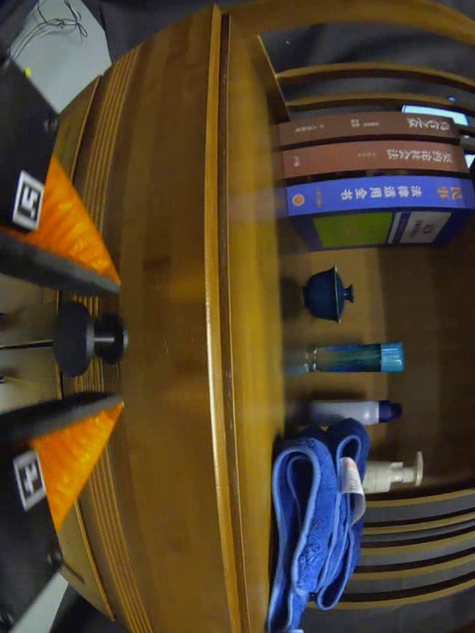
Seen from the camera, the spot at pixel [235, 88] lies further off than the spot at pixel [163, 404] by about 3.9 cm.
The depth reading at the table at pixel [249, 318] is 18.6 cm.
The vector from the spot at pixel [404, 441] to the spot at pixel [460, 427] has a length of 12.2 cm.
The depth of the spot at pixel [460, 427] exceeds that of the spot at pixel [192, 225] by 22.2 cm.
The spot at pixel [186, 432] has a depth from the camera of 14.5 cm.
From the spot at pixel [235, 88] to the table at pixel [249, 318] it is 16.7 cm.
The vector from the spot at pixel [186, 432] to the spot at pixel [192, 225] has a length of 10.0 cm.
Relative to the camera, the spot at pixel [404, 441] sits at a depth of 41.1 cm.
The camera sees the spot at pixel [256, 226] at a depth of 21.3 cm.
